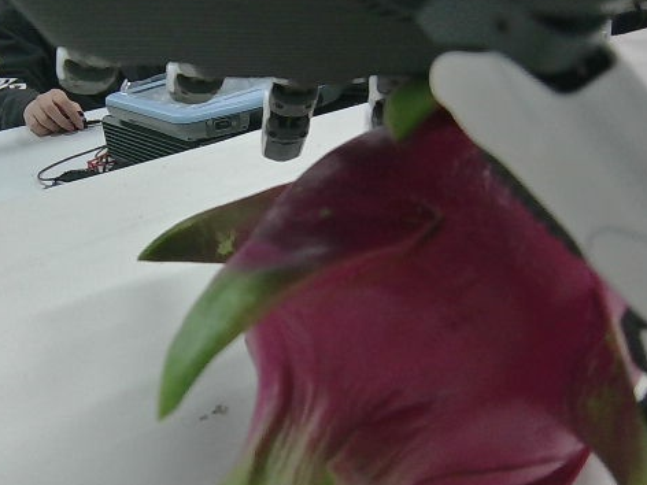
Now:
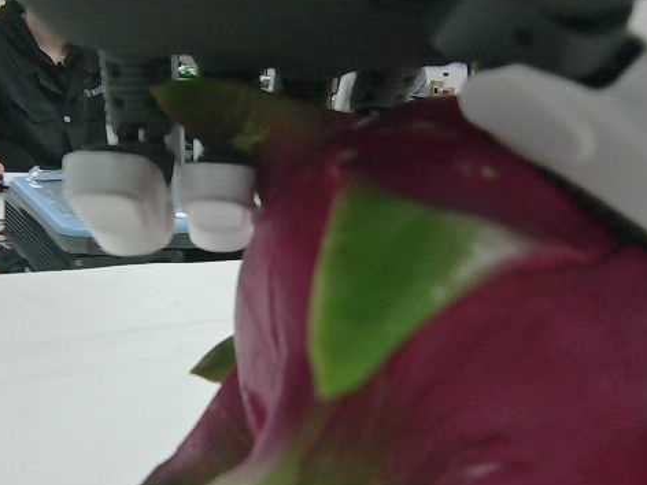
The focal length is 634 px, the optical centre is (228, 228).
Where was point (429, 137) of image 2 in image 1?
moved
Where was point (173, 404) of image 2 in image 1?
hidden
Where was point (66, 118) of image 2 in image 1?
hidden
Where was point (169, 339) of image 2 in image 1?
hidden
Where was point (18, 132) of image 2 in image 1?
hidden
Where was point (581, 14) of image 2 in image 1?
on the gripper
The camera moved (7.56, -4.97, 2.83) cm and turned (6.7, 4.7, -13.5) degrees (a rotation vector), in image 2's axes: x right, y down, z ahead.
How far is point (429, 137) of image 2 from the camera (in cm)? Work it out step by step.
In image 1: it moved, so can't triangulate
Depth by eye: about 9.1 cm
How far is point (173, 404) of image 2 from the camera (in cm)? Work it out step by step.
In image 1: hidden, so can't triangulate
Depth by eye: about 35.1 cm
